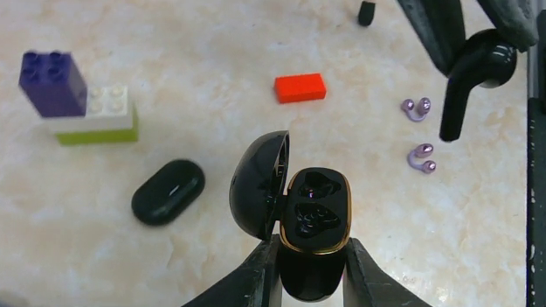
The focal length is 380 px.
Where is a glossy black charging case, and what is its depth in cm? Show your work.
Position in the image: (311, 212)
Endpoints: (251, 145), (342, 271)
Size in pixels = √((342 − 251)² + (271 − 145)²) = 155 px
True size ≈ 5.2 cm
Depth = focal length × true size / size in pixels = 380 × 5.2 / 155 = 12.7 cm
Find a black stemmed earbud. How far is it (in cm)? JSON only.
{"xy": [483, 67], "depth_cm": 9.6}
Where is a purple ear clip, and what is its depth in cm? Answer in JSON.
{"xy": [421, 151], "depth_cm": 38.0}
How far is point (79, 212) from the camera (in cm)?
30.9
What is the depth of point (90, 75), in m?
0.373
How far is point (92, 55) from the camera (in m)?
0.384
